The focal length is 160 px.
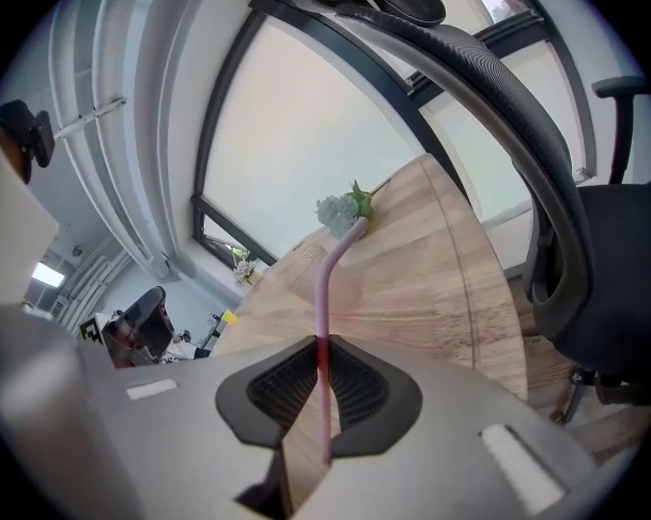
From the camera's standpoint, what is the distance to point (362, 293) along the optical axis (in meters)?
0.238

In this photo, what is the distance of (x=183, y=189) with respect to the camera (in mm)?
1096

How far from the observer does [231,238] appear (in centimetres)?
186.5

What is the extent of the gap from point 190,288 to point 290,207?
264.0 cm

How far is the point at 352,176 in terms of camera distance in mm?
860

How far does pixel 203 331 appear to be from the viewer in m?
2.298

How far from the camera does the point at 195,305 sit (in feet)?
7.729

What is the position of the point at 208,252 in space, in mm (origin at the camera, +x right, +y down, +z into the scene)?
(-1725, -108, 2093)

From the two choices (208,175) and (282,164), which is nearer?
(282,164)

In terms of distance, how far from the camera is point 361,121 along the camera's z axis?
629 mm

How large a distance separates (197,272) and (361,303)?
302.9 cm

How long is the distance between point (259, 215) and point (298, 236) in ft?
1.325

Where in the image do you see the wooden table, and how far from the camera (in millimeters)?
(435, 298), 144 millimeters

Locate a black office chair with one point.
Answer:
[594, 234]

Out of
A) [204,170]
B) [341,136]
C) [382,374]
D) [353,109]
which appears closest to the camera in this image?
[382,374]

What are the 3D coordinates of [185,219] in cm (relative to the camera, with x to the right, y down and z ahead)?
(-160.4, -46.2, 148.1)

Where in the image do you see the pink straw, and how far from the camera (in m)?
(323, 290), 0.105 m

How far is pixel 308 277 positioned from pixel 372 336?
0.339ft

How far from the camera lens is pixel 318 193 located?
101.1 cm

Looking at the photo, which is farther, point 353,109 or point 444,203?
point 353,109
